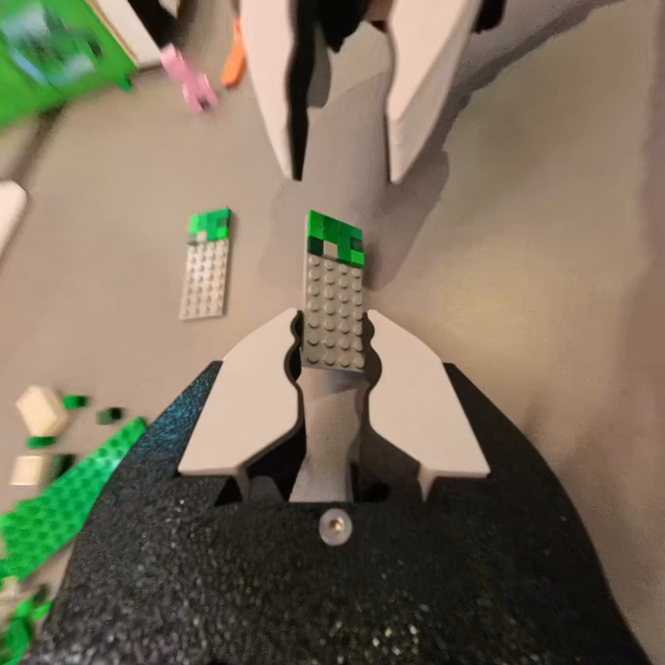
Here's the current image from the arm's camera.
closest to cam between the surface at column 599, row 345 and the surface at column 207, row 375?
It looks like the surface at column 207, row 375 is nearer.
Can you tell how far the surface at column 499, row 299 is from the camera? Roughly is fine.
About 14 centimetres from the camera.
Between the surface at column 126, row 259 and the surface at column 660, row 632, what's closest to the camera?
The surface at column 660, row 632 is the nearer one.
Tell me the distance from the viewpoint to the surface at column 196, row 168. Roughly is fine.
Estimated at 23 centimetres.
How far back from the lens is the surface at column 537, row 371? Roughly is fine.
I'd estimate 13 centimetres.
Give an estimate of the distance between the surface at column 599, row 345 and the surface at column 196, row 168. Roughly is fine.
Roughly 29 centimetres.
